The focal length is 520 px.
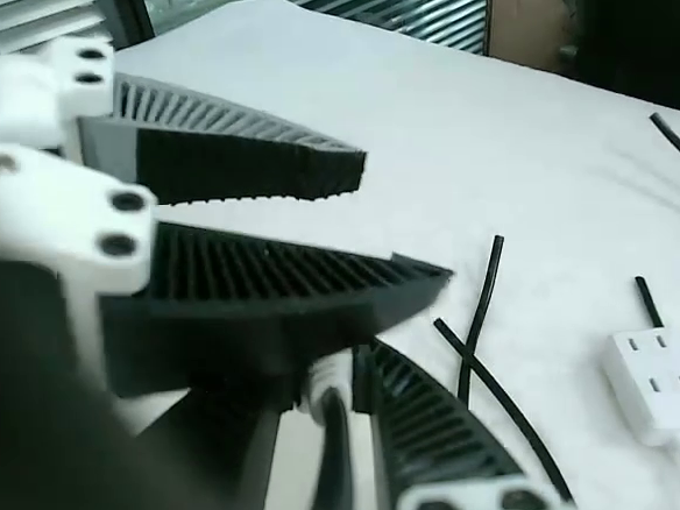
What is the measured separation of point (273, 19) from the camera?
633 millimetres

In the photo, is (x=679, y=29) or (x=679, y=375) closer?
(x=679, y=375)

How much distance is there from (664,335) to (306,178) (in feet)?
0.64

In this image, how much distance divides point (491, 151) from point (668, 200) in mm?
118

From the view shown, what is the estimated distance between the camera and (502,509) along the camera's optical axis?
0.07m

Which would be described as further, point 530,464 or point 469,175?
point 469,175

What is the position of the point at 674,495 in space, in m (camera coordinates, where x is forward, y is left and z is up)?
(0.198, -0.129, -0.092)

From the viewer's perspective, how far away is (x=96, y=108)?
10.5 centimetres

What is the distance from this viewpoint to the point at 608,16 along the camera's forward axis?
702mm

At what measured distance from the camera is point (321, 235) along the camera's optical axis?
0.33 m

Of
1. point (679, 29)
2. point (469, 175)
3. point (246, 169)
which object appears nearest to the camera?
point (246, 169)

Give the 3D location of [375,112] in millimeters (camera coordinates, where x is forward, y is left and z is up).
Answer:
(443, -30, 120)

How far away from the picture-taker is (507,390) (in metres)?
0.24

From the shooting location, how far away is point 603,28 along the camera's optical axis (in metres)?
0.72

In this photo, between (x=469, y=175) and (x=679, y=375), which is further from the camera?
(x=469, y=175)

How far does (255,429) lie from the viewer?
0.10 metres

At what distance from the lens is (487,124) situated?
0.41 m

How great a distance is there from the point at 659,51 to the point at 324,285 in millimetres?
724

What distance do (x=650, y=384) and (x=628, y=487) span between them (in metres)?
0.04

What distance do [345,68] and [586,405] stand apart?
1.287 ft

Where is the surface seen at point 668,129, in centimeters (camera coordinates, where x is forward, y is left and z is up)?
(32.4, -20.3, 7.7)

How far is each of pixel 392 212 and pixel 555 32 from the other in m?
1.14

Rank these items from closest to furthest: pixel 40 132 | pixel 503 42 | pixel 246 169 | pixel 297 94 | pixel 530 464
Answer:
pixel 40 132, pixel 246 169, pixel 530 464, pixel 297 94, pixel 503 42
